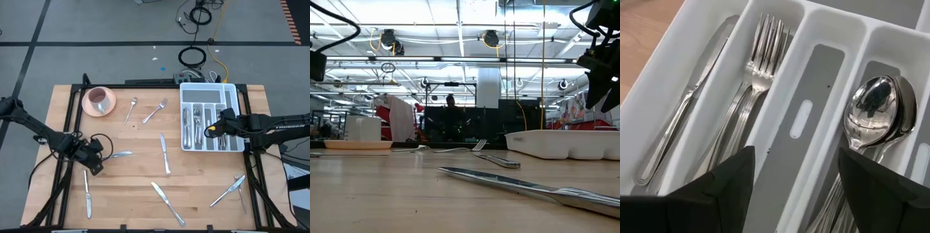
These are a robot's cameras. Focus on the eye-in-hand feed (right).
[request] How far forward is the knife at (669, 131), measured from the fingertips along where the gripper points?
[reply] It's 10.3 cm.
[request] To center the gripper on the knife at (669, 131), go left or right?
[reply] Left.
